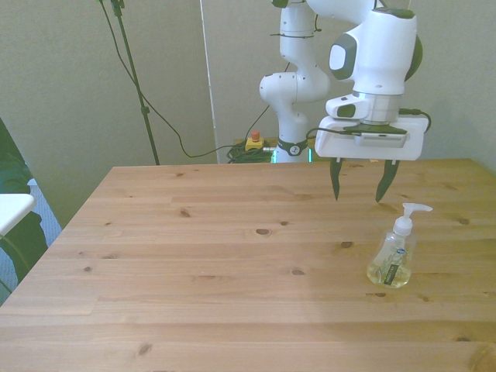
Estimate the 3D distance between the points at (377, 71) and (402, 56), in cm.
4.1
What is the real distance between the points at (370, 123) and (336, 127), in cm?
5.8
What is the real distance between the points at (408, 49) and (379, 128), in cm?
13.3
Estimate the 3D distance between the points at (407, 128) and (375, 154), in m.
0.07
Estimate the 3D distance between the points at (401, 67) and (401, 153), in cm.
16.3
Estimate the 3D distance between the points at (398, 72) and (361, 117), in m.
0.09
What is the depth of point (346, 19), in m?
0.72
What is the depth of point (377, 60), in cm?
50.4
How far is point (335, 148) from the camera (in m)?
0.59
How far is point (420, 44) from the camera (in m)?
0.58
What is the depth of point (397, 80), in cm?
51.5
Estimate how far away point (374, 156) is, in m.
0.59
